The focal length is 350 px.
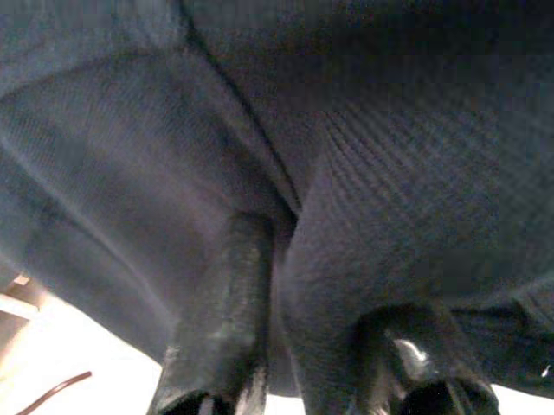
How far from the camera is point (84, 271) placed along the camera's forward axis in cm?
13.5

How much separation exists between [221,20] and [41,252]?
0.114m

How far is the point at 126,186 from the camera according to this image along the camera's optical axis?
10.0 centimetres

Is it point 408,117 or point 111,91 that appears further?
point 111,91

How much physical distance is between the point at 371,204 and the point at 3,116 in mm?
95

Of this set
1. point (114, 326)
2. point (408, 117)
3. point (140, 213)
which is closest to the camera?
point (408, 117)

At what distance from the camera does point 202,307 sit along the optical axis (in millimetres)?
59

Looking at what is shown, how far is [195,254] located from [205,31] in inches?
2.80

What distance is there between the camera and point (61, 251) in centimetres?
12.9

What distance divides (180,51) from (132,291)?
0.342 feet

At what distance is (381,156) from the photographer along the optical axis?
0.054 meters

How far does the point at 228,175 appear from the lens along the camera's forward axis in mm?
86

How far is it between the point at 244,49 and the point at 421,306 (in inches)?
2.12

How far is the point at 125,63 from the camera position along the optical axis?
72 mm

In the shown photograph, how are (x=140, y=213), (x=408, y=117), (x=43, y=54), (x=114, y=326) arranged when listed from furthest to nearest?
1. (x=114, y=326)
2. (x=140, y=213)
3. (x=43, y=54)
4. (x=408, y=117)

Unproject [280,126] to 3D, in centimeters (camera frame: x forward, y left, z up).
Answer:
(7.3, 0.0, 1.7)

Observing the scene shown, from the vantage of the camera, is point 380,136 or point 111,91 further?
point 111,91

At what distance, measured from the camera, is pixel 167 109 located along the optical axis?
0.255ft

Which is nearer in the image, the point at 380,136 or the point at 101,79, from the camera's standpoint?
the point at 380,136

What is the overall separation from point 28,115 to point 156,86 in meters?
0.040

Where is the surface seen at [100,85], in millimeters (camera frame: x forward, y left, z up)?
(76, 39, 27)

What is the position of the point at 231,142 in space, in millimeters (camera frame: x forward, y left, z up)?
(80, 11, 15)

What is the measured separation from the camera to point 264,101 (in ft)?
0.231
